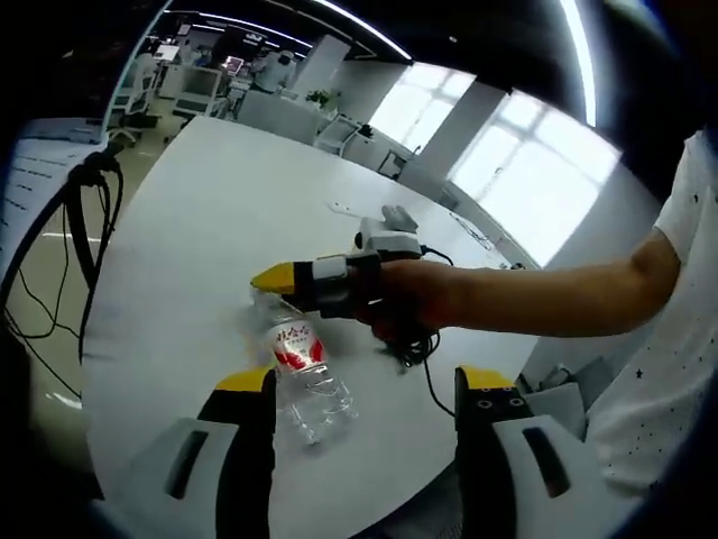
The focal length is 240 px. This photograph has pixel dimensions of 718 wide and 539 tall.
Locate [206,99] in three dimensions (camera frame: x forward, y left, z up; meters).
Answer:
(1.471, 1.557, 1.640)

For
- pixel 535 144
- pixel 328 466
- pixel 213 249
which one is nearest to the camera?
pixel 328 466

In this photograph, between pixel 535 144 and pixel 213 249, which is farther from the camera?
pixel 535 144

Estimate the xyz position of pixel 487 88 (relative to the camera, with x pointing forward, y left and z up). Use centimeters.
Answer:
(230.6, -173.8, 254.6)

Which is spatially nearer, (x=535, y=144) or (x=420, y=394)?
(x=420, y=394)

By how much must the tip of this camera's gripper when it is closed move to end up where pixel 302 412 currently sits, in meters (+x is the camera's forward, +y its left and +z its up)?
(0.051, 0.053, -0.078)

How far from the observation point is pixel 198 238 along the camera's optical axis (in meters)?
0.274

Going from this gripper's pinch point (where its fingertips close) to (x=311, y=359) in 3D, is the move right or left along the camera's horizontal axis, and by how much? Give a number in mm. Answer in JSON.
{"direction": "left", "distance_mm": 45}

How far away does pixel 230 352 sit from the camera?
201 mm

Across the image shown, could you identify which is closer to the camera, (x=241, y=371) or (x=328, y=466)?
(x=328, y=466)

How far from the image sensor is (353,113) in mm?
4524

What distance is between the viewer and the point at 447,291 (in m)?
0.207

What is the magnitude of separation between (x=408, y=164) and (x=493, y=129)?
5.821 ft

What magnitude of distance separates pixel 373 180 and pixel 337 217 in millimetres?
612

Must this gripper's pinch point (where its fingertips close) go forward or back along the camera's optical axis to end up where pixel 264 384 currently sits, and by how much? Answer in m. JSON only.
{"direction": "back", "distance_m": 0.036}

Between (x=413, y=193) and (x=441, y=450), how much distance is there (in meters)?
1.400

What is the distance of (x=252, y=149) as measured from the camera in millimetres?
612

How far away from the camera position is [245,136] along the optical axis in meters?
0.681

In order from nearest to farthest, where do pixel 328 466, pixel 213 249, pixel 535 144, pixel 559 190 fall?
pixel 328 466, pixel 213 249, pixel 559 190, pixel 535 144

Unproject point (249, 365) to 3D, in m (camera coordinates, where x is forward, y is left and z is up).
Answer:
(0.203, 0.117, -0.100)

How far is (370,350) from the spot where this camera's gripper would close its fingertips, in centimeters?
19.7

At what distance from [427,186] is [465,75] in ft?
8.891

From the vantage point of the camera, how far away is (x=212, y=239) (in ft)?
0.950

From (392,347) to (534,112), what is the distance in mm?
3358

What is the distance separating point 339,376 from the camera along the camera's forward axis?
0.253m

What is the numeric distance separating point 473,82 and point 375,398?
3.987 meters

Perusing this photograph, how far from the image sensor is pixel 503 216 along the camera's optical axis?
2397 millimetres
